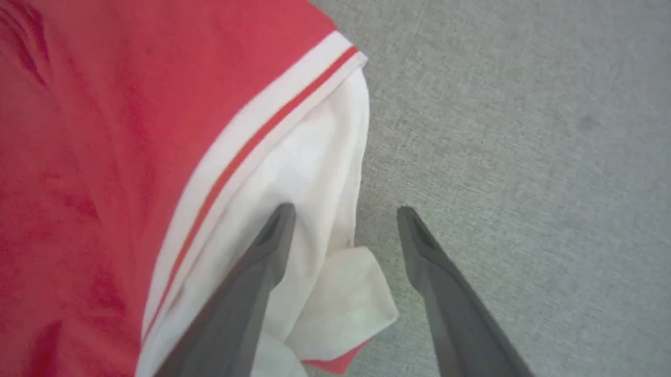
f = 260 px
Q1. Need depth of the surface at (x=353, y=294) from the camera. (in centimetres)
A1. Around 10 centimetres.

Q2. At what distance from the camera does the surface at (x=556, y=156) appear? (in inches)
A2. Roughly 5 inches.

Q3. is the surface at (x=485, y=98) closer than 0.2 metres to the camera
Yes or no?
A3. Yes

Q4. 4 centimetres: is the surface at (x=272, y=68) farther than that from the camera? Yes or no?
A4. Yes

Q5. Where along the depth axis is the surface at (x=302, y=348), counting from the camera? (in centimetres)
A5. That's 10 centimetres.

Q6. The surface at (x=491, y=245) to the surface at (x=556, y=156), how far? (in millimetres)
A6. It's about 55 millimetres.

